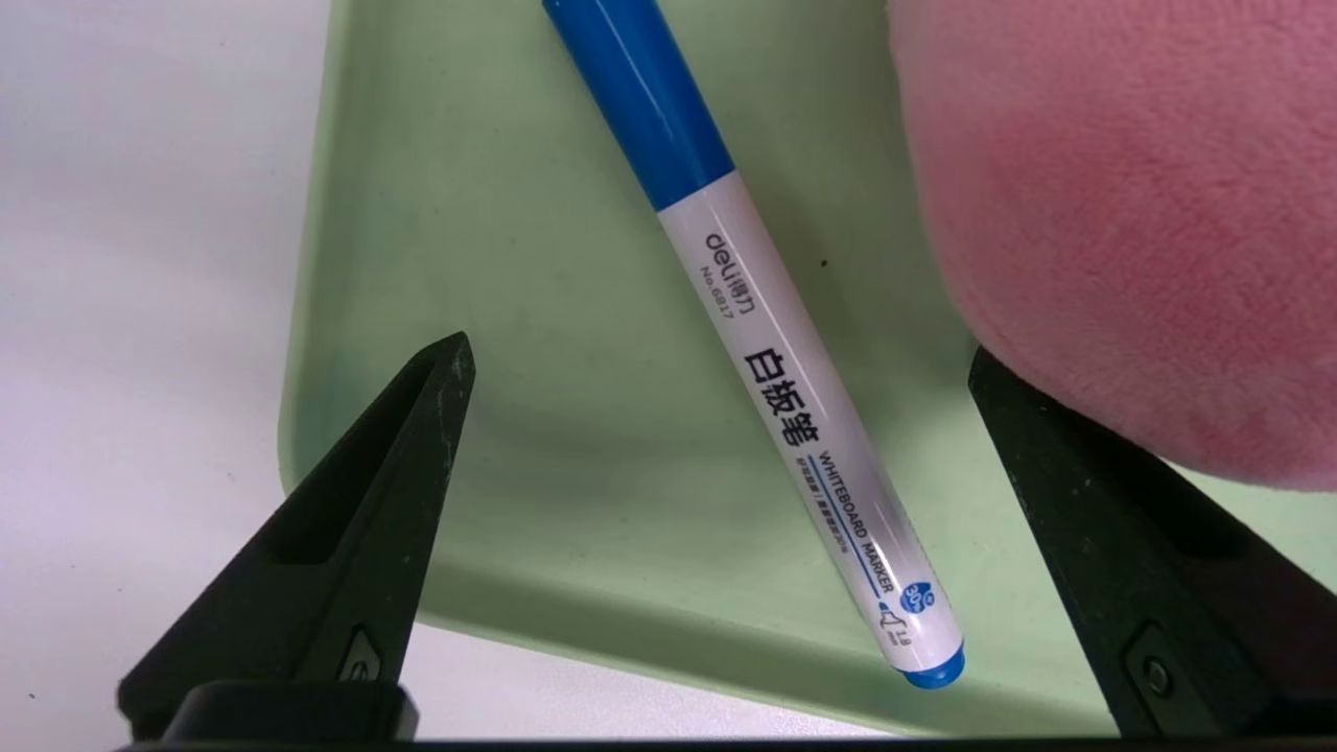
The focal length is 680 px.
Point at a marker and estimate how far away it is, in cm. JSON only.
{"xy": [614, 32], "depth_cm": 10.3}
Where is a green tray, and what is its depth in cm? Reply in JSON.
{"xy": [633, 557], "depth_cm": 14.1}
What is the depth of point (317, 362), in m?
0.128
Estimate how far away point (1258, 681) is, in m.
0.062
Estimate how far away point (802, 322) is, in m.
0.117
